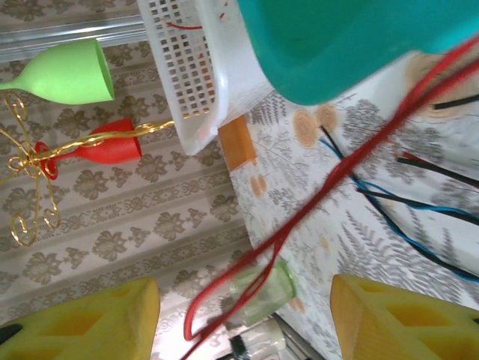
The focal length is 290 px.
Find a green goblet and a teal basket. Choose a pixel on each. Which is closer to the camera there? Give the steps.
Green goblet: pixel (69, 74), depth ≈ 37.2 cm
Teal basket: pixel (304, 71), depth ≈ 8.6 cm
Comparison: 8.6 < 37.2
Closer to the camera: teal basket
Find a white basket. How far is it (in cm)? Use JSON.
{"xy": [188, 74], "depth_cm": 37.7}
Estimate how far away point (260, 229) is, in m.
0.546
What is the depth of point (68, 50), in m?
0.371
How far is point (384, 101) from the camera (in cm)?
19.3
